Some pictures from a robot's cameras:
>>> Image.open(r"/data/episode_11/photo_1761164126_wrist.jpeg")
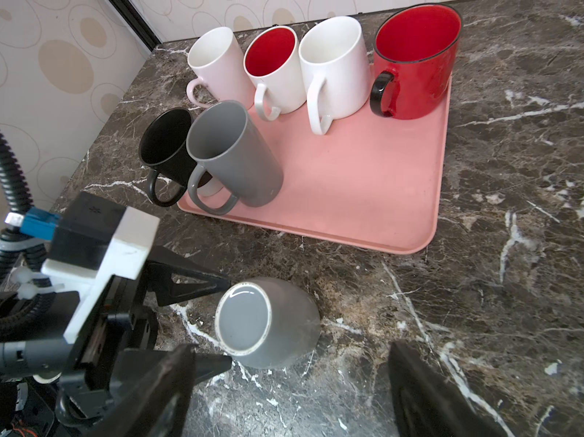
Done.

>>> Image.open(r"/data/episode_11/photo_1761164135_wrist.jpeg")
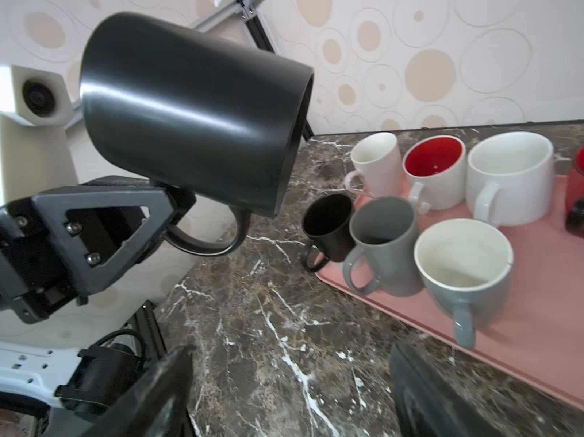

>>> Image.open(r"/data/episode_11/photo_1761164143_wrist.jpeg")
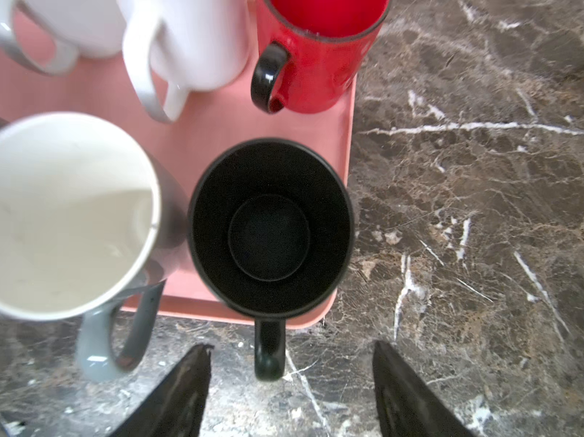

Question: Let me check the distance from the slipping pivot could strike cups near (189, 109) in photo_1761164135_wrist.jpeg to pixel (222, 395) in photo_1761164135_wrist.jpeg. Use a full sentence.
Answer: Measured point to point, the slipping pivot could strike cups near (189, 109) in photo_1761164135_wrist.jpeg and pixel (222, 395) in photo_1761164135_wrist.jpeg are 42.3 cm apart.

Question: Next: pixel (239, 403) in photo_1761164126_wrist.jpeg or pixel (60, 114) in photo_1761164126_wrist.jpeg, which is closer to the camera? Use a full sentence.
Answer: Of pixel (239, 403) in photo_1761164126_wrist.jpeg and pixel (60, 114) in photo_1761164126_wrist.jpeg, the camera is closer to pixel (239, 403) in photo_1761164126_wrist.jpeg.

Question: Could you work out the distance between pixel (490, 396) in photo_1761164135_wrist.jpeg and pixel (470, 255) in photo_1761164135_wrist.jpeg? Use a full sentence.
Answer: A straight line from pixel (490, 396) in photo_1761164135_wrist.jpeg to pixel (470, 255) in photo_1761164135_wrist.jpeg would be 13.0 cm long.

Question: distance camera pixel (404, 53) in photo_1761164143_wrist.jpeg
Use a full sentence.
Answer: The camera sees pixel (404, 53) in photo_1761164143_wrist.jpeg at a depth of 25.2 cm.

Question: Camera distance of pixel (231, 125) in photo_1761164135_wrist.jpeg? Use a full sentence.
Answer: The distance between the lens and pixel (231, 125) in photo_1761164135_wrist.jpeg is 10.6 cm.

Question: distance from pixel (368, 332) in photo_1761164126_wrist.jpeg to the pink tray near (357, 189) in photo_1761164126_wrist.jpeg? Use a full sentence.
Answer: A straight line from pixel (368, 332) in photo_1761164126_wrist.jpeg to the pink tray near (357, 189) in photo_1761164126_wrist.jpeg would be 15.7 cm long.

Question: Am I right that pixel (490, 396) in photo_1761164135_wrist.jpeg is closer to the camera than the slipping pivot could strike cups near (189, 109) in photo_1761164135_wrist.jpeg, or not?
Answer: No

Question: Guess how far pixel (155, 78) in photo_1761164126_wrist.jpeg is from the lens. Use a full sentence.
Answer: By my estimate, pixel (155, 78) in photo_1761164126_wrist.jpeg is 61.5 cm from the camera.

